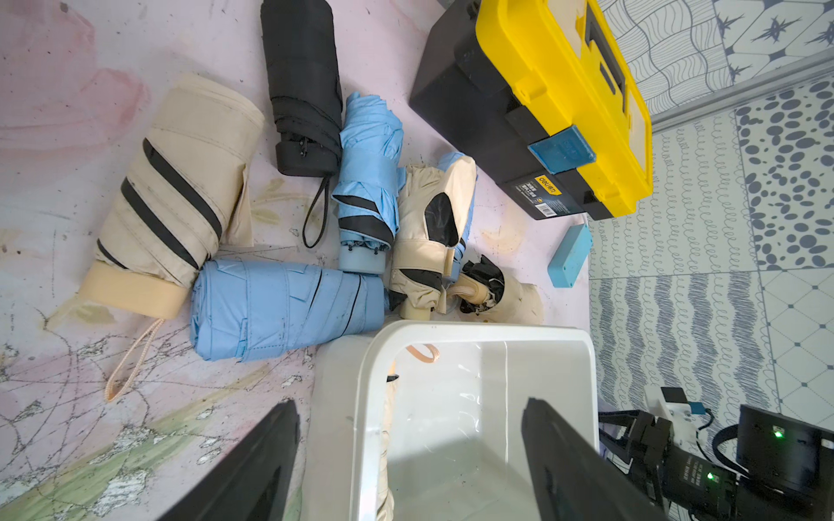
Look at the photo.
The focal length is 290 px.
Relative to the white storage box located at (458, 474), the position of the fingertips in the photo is higher.
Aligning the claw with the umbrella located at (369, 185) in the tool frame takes 4.0cm left and 1.5cm up.
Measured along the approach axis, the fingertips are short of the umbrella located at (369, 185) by 21.9cm.
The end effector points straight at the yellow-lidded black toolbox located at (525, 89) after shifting 12.1cm right and 9.3cm up.
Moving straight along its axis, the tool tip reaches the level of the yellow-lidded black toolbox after 28.5cm.
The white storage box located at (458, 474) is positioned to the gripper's right.
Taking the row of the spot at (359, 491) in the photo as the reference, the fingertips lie above it.
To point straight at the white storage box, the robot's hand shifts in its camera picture down.
